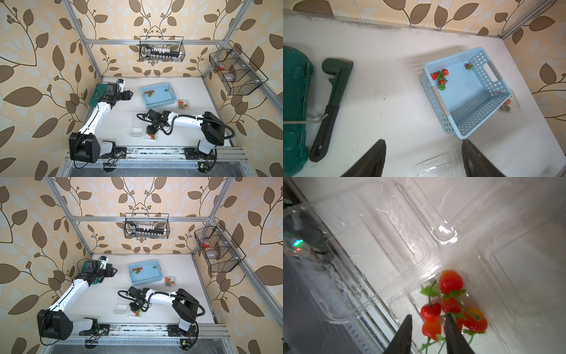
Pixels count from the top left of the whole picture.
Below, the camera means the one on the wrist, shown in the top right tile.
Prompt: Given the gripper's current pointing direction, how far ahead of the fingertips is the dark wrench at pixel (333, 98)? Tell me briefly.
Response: 138 millimeters along the approach axis.

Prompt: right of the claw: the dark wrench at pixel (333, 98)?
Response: no

